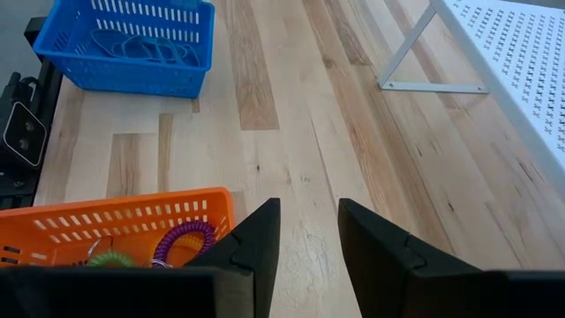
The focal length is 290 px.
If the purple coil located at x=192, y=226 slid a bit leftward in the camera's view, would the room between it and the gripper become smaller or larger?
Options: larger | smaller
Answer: larger
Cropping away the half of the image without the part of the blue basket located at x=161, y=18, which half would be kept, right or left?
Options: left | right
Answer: left
